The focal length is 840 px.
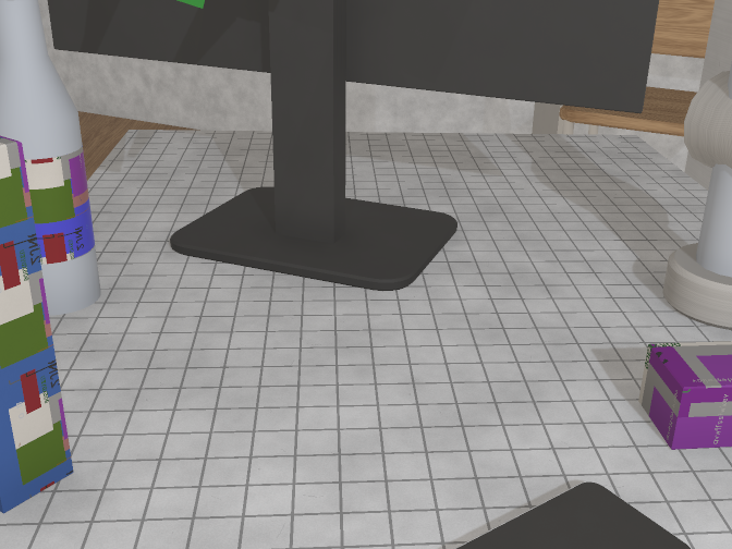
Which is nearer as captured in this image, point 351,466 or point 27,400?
point 27,400

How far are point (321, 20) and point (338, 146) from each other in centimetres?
10.1

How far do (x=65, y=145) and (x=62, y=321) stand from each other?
12.4cm

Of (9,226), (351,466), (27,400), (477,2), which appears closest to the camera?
(9,226)

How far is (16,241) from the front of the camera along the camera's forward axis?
389 millimetres

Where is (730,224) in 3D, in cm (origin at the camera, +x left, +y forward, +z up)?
(-26.2, 59.5, 3.6)

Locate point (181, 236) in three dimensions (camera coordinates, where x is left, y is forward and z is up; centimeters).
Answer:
(15.7, 72.9, 3.2)

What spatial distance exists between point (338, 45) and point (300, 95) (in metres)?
0.051

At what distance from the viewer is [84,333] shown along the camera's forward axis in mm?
591

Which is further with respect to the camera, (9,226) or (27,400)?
(27,400)

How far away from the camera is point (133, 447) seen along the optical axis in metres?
0.473

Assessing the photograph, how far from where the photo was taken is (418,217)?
783 mm

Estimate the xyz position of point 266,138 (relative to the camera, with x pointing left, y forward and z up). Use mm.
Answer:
(123, 1056, 169)

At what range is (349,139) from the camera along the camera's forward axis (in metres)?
1.060

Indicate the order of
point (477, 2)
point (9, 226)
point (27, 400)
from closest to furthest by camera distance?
point (9, 226) → point (27, 400) → point (477, 2)

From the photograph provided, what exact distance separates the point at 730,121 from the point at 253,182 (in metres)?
0.495

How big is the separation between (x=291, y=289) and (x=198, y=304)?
0.072 meters

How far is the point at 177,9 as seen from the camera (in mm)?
722

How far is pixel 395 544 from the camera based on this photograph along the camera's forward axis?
1.323 feet

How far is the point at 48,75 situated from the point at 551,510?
1.372 feet

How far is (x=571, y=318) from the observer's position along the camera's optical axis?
62.1 cm

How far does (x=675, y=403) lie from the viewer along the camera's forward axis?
464 mm
